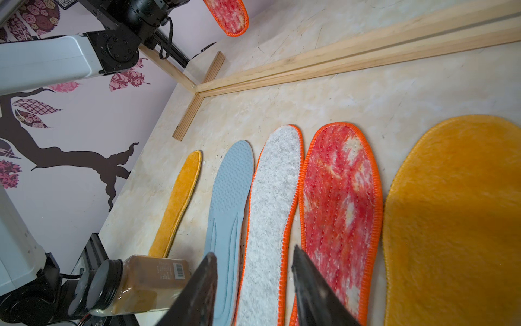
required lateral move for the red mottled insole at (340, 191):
right
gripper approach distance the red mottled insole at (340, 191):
0.08 m
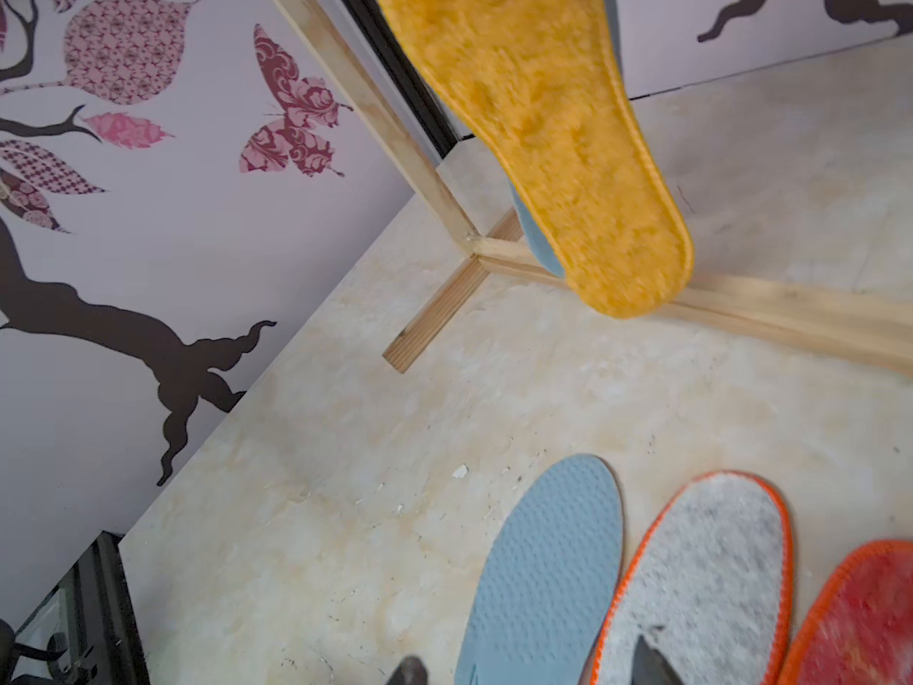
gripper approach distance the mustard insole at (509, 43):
0.18 m
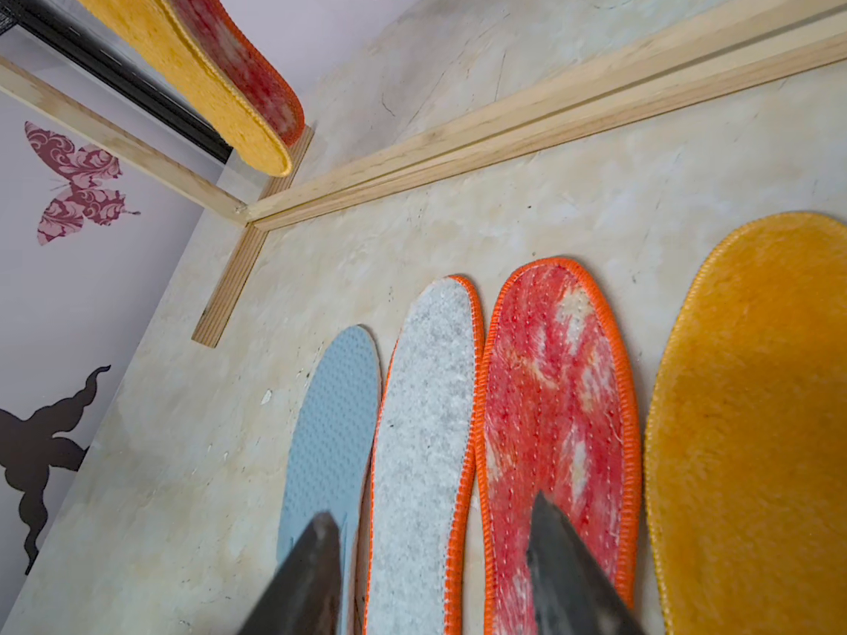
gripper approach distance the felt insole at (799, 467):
0.04 m
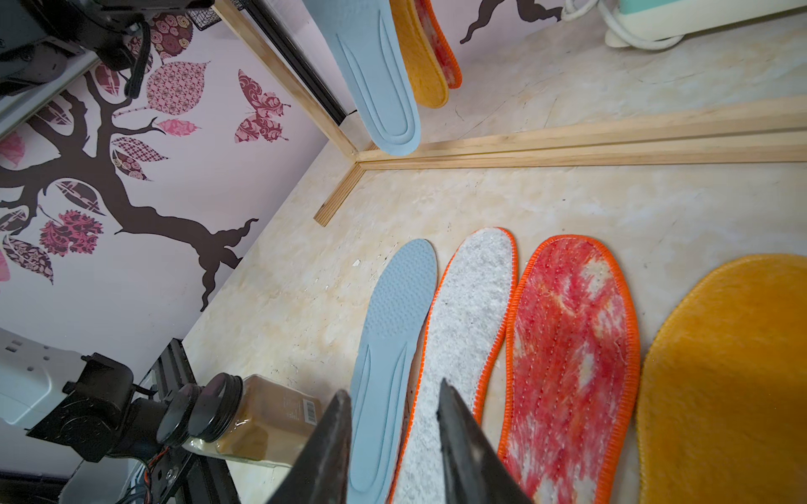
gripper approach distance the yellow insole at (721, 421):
0.02 m
